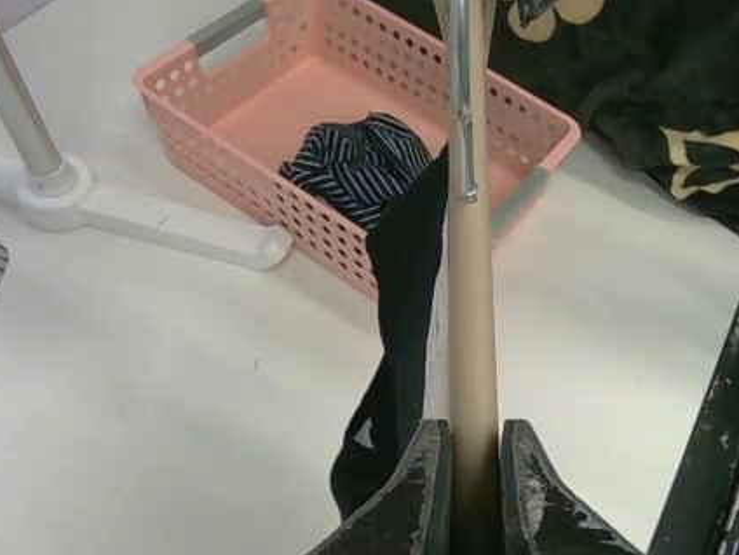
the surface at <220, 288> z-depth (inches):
23.6
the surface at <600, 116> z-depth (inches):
25.8
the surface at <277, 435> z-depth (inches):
20.8
